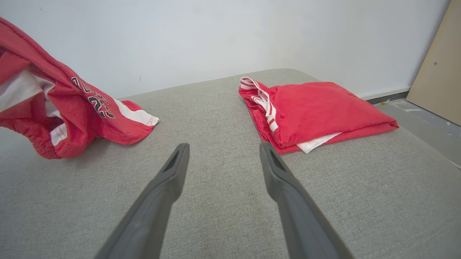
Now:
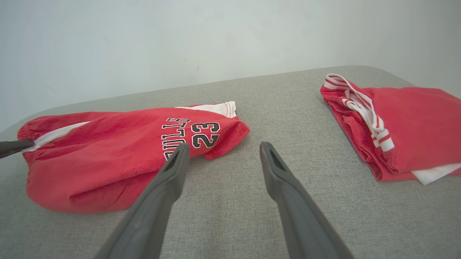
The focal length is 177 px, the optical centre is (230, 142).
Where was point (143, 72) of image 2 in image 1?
hidden
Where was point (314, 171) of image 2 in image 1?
[227, 154]
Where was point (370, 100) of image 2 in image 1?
[267, 94]
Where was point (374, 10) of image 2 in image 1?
[291, 21]
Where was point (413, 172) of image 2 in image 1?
[298, 145]
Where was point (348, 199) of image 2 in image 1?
[250, 172]
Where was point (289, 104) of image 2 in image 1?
[215, 105]
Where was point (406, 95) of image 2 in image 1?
[300, 88]
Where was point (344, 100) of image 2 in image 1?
[252, 97]
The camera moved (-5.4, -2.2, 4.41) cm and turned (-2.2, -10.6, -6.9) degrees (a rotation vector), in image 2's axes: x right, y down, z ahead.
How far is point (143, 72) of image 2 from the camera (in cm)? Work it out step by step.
In image 1: hidden, so can't triangulate
Depth by eye ~ 60.5 cm
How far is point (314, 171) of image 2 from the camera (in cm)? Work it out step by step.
In image 1: (227, 154)
Lens distortion: small
With the camera's turn undone = (227, 154) rotated by (2.2, 10.6, 6.9) degrees = (259, 149)
Disparity in x = 259 - 314 = -55 px
Pixels from centre = 259 - 230 = 29 px
Depth = (focal length * move right - pixels from centre * move ahead) / disparity = (177 * (-5.4) - 29 * 4.41) / (-55) = (-955.8 - 127.89) / (-55) = -1083.69 / (-55) = 19.7 cm
